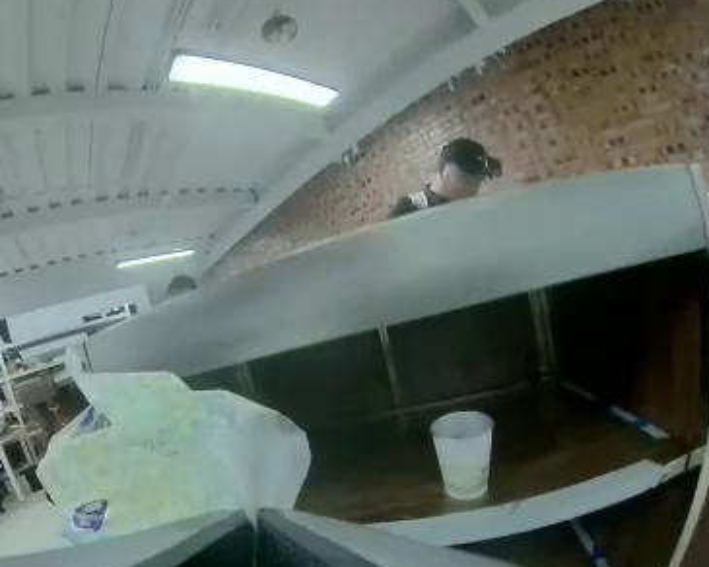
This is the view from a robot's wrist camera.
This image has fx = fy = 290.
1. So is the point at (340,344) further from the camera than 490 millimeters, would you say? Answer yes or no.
yes
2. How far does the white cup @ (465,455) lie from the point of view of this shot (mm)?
It's roughly 288 millimeters from the lens.
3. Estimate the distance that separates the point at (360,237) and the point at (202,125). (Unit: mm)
About 2357 millimeters apart.
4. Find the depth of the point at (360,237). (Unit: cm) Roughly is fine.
Depth: 24 centimeters.
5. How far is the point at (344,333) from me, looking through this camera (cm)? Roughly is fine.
24 centimeters.
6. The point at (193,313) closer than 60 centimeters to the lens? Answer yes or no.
yes
